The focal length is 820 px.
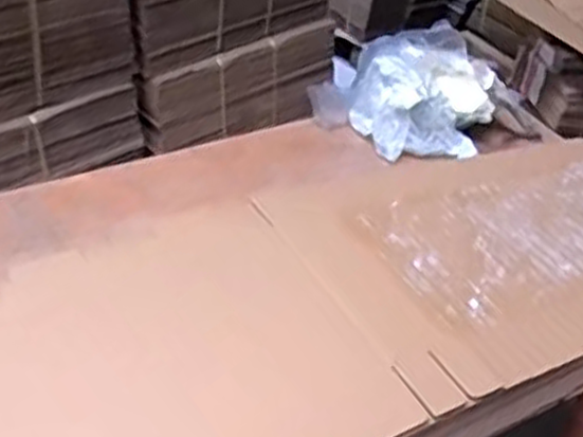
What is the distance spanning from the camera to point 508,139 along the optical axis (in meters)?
1.386

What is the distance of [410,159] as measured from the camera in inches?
51.16

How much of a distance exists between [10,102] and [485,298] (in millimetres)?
926

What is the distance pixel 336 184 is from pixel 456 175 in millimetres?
193

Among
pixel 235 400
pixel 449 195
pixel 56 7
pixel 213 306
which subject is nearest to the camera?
pixel 235 400

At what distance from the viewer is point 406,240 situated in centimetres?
102.6

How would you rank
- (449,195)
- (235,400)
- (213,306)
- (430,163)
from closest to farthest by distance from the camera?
(235,400), (213,306), (449,195), (430,163)

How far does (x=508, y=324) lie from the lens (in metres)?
0.921

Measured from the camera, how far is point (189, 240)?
98.1 cm

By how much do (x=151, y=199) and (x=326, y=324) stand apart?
0.403 m

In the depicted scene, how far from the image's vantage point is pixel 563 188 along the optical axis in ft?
4.013

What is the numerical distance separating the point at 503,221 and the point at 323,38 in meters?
0.973

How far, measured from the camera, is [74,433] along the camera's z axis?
80.4cm

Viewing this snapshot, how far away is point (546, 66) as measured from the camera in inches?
76.67

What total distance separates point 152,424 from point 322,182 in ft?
1.648

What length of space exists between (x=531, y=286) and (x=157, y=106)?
958 millimetres

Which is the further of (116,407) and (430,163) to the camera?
(430,163)

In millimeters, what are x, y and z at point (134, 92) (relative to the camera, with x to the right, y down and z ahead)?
(-300, -244, 1650)

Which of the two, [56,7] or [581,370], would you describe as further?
[56,7]

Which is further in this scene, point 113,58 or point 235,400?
point 113,58

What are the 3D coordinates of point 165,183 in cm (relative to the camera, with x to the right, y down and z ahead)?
(-17.8, -4.9, 120.5)

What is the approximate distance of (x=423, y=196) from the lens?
3.770ft

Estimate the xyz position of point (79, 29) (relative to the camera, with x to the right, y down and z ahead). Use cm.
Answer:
(-36.5, -33.0, 149.8)
